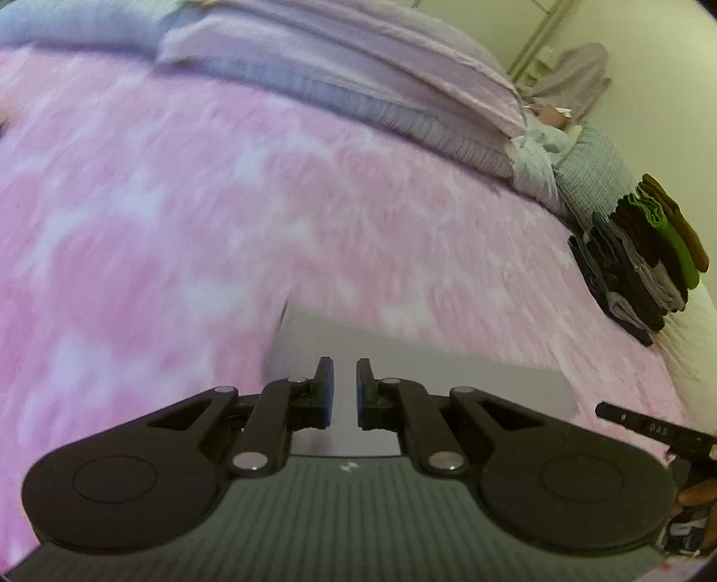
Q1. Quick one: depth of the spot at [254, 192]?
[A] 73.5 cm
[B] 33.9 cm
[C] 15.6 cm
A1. B

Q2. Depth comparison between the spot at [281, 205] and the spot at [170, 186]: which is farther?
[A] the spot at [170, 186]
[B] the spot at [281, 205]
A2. B

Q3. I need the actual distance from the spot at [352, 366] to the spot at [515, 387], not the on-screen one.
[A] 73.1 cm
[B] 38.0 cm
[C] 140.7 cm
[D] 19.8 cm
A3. D

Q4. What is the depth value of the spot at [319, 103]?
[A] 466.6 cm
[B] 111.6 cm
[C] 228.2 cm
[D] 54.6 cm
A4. D

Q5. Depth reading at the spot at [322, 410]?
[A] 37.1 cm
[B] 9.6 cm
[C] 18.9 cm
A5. B

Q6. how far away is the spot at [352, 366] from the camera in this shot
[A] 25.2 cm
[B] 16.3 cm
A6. A

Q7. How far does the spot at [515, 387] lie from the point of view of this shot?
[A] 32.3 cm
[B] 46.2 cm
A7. A

